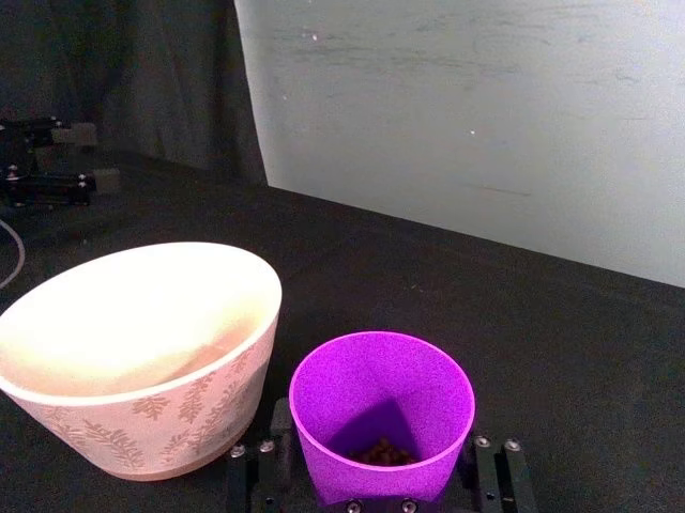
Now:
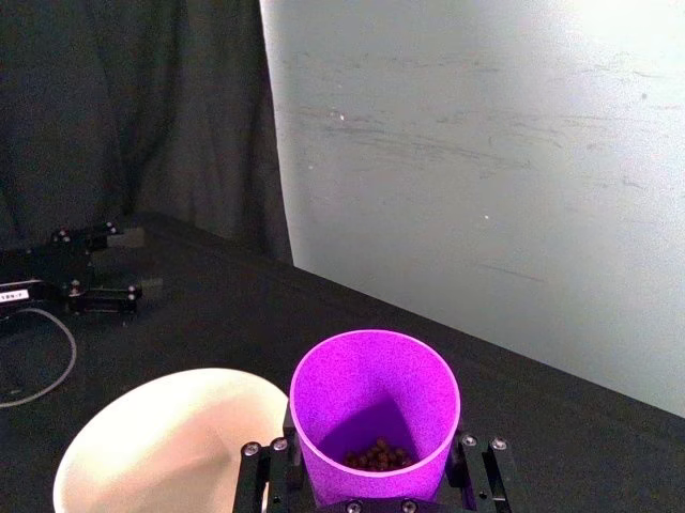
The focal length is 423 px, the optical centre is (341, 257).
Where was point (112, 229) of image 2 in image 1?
[57, 122]
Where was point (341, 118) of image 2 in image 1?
[314, 38]
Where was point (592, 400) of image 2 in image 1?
[594, 280]
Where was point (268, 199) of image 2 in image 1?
[240, 131]
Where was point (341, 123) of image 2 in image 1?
[314, 44]
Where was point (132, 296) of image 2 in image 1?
[83, 183]
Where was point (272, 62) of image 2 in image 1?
out of view
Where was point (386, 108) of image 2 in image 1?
[362, 21]
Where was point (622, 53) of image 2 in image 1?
out of view
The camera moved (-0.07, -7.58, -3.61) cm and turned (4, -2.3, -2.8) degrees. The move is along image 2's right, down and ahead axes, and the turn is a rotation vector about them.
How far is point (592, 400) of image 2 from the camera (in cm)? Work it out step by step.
Match in image 1: (594, 280)
Lens distortion: small
Without the rotation = (594, 280) rotated by (-4, 2.3, 2.8) degrees = (617, 324)
Shift in y = 324 - 400 = -76 px
Pixels from centre = 324 - 257 = 67 px
Depth = (focal length × move down - pixels from centre × move ahead) / shift = (423 × (-7.58) - 67 × (-3.61)) / (-76) = (-3206.34 - (-241.87)) / (-76) = -2964.47 / (-76) = 39.0 cm
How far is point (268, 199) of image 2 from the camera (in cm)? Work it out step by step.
Match in image 1: (240, 131)
Lens distortion: small
Without the rotation = (240, 131) rotated by (-4, 2.3, 2.8) degrees = (265, 159)
Shift in y = 159 - 199 = -40 px
Pixels from centre = 159 - 257 = -98 px
Depth = (focal length × move down - pixels from centre × move ahead) / shift = (423 × (-7.58) - (-98) × (-3.61)) / (-40) = (-3206.34 - 353.78) / (-40) = -3560.12 / (-40) = 89.0 cm
